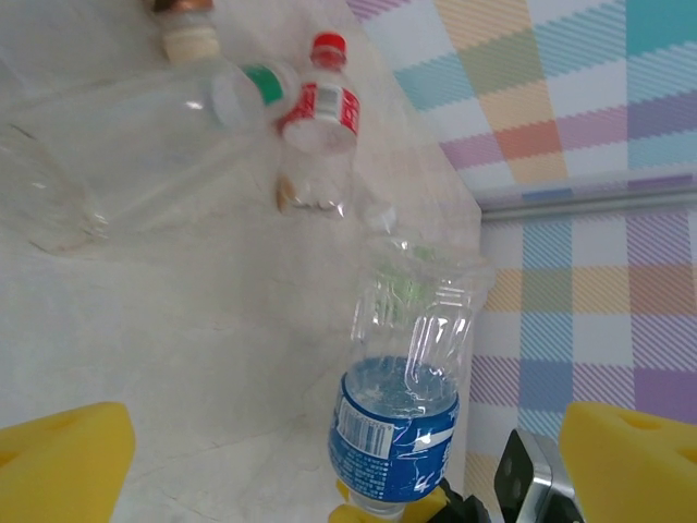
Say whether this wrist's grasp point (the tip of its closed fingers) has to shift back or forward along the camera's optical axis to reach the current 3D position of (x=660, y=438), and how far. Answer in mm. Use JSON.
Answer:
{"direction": "back", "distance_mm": 22}

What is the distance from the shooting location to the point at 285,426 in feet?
1.155

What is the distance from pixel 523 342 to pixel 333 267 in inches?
20.60

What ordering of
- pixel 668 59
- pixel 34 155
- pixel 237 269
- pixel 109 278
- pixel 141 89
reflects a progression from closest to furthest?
pixel 34 155 < pixel 141 89 < pixel 109 278 < pixel 237 269 < pixel 668 59

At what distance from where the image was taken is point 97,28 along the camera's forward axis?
9.24 inches

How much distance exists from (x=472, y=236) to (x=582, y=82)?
1.092 ft

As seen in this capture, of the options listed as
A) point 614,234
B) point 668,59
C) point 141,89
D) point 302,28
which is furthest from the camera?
point 614,234

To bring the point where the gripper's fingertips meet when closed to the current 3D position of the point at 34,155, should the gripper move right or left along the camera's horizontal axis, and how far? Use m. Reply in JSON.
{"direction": "left", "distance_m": 0.113}

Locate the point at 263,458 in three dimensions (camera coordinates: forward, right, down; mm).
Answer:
(329, -61, 151)

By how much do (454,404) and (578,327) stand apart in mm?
650

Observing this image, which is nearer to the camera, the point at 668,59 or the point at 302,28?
the point at 302,28

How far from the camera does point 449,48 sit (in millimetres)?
517

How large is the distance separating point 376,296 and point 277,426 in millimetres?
184

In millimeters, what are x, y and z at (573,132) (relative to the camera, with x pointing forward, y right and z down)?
(632, 345, -195)

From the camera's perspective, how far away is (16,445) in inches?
2.78

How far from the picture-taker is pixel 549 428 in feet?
2.361

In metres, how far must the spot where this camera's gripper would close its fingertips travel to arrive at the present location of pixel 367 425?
0.111

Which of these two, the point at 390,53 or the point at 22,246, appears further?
the point at 390,53

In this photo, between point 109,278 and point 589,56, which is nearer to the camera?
point 109,278

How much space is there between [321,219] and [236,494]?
23.8cm

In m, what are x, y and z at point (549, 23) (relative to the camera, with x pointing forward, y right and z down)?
(0.466, 0.228, -0.263)

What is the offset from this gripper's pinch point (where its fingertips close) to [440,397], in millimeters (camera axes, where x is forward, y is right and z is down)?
(114, 47, 30)

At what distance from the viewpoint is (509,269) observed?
0.848 meters

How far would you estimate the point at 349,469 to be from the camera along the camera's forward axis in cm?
20.4

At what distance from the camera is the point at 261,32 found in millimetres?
346

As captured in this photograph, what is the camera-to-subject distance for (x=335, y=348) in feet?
1.373

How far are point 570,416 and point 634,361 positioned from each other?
2.456ft
